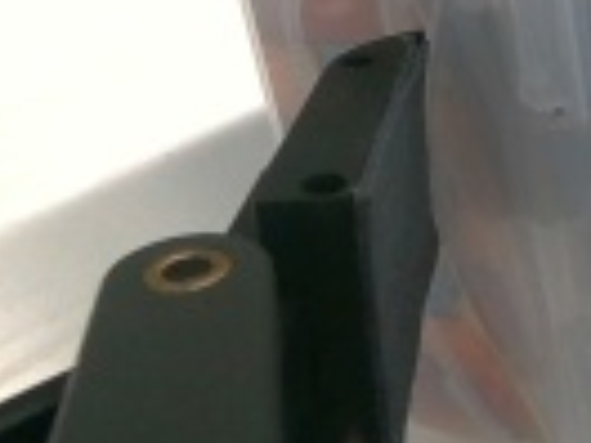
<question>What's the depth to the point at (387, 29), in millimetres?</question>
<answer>149 mm or so.</answer>
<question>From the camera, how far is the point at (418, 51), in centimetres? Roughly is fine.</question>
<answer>Its depth is about 12 cm.</answer>
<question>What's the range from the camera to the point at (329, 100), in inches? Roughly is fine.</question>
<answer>It's roughly 4 in from the lens.</answer>
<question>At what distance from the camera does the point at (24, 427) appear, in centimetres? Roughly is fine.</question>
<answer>Roughly 8 cm from the viewpoint.</answer>
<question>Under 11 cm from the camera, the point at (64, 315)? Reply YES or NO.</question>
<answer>NO</answer>
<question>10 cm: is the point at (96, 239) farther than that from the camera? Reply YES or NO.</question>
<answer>YES</answer>
